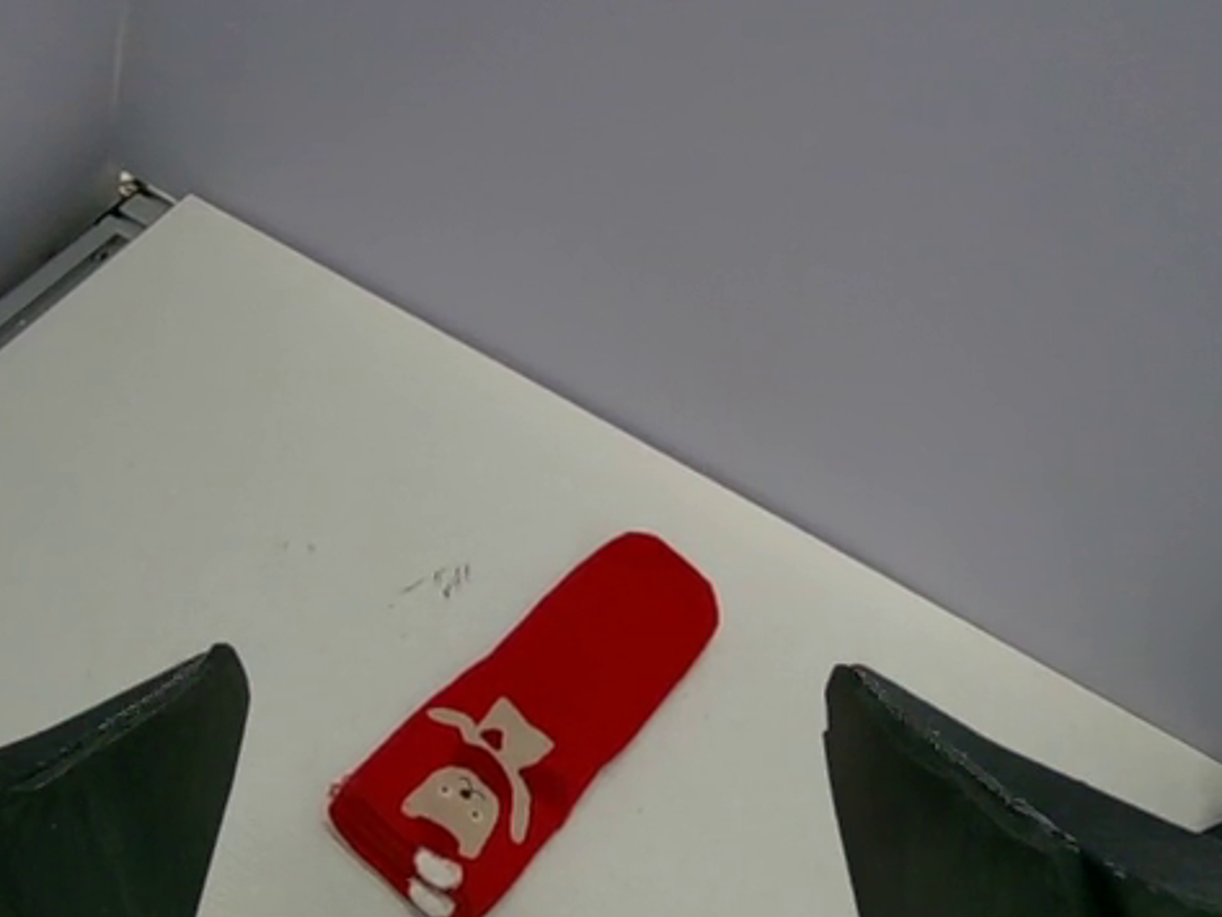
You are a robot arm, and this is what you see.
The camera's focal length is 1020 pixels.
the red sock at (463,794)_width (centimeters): 7.7
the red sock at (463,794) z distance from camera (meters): 0.446
